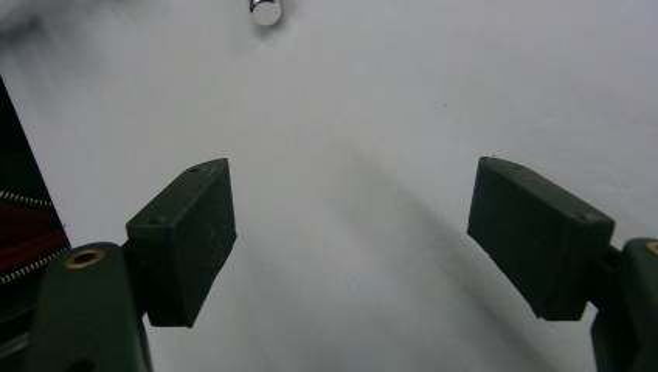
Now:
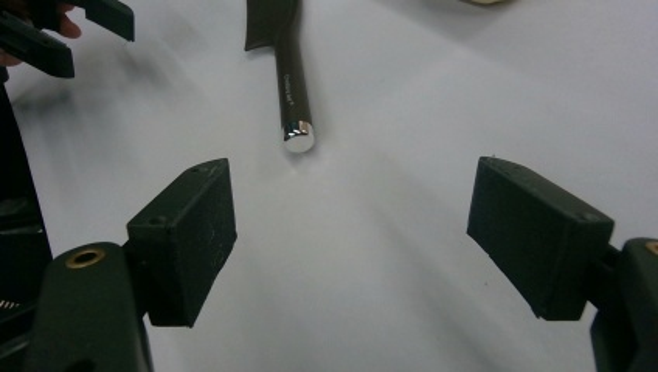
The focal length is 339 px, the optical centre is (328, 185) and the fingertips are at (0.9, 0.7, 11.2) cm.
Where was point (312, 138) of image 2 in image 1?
[279, 7]
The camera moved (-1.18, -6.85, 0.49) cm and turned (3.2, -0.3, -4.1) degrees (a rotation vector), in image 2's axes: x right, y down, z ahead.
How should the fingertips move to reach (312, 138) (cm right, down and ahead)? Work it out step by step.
Same point in image 1: (279, 7)
Lens distortion: small
Without the rotation = (279, 7) rotated by (-3.2, 0.3, 4.1) degrees = (294, 28)
Parallax in y = 28 - 138 = -110 px
Pixels from centre = 28 - 185 = -157 px
Depth = (focal length · move down - pixels from centre · move ahead) / parallax = (339 · (-6.85) - (-157) · 0.49) / (-110) = (-2322.15 - (-76.93)) / (-110) = -2245.22 / (-110) = 20.4 cm
Right of the camera = (x - centre x) · depth / focal length = (312 - 328) · 20.4 / 339 = -1.0 cm
Down from the camera = (y - centre y) · depth / focal length = (138 - 185) · 20.4 / 339 = -2.8 cm
Offset = (right, down, depth) - fingertips = (-1.0, -2.8, 20.4) - (0.9, 0.7, 11.2) = (-1.9, -3.5, 9.2) cm
Between the fingers? no
